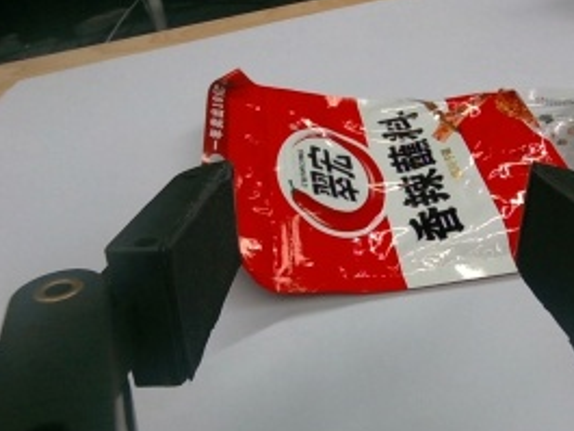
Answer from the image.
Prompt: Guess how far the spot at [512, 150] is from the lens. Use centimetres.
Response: 26.3

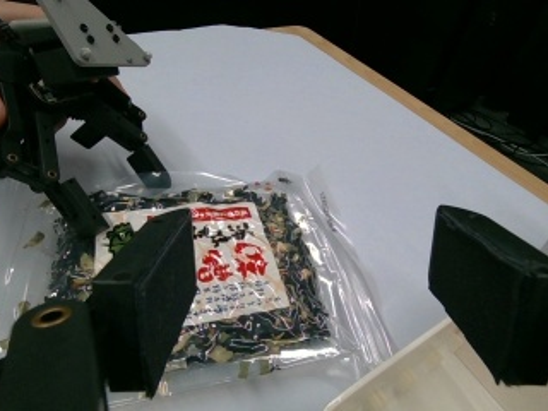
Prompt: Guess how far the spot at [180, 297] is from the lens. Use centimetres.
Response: 8.5

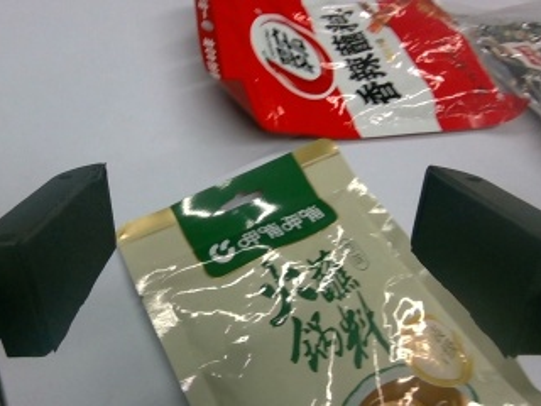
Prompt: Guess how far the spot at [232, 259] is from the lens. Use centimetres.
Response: 16.7

